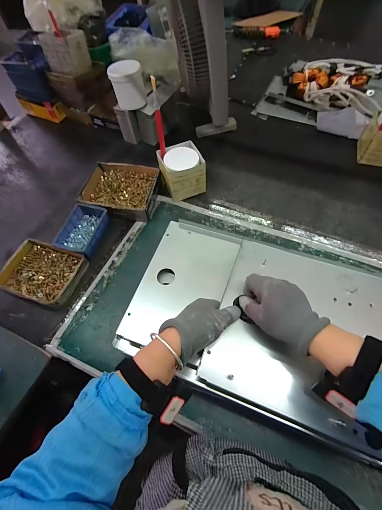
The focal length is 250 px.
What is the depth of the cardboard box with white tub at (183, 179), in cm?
72.3
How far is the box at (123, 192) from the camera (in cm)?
74.9
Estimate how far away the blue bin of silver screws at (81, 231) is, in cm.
67.2
